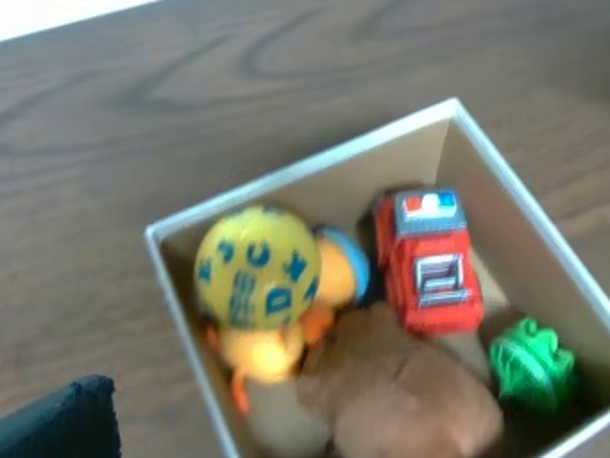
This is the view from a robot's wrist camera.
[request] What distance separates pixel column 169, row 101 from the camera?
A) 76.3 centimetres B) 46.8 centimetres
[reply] B
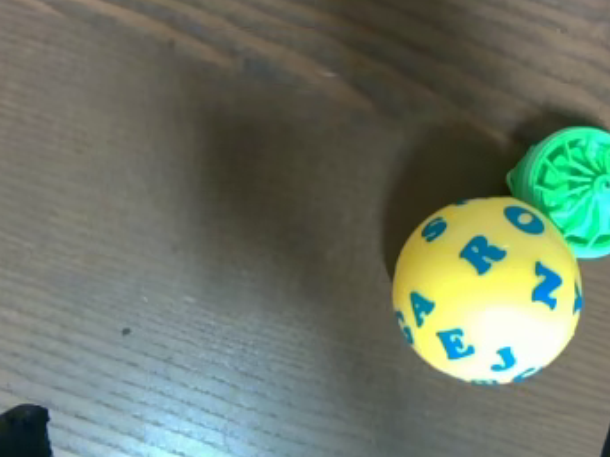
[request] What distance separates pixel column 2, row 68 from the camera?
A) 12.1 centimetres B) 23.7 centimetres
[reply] B
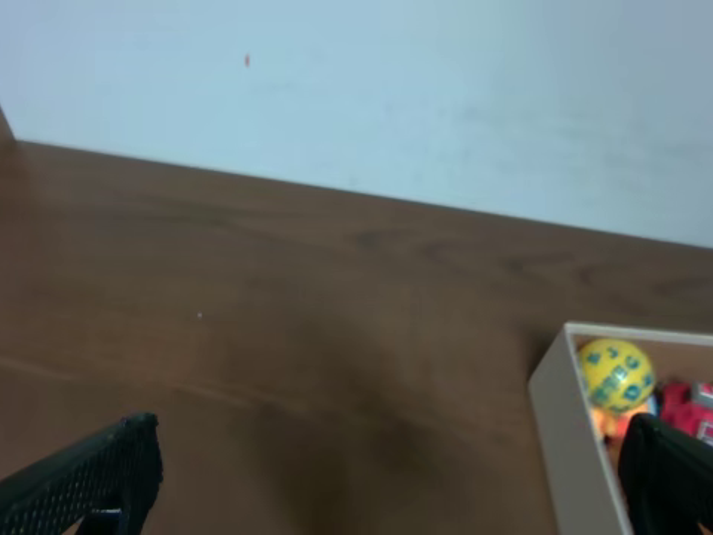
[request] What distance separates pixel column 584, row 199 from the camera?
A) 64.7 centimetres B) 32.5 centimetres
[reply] A
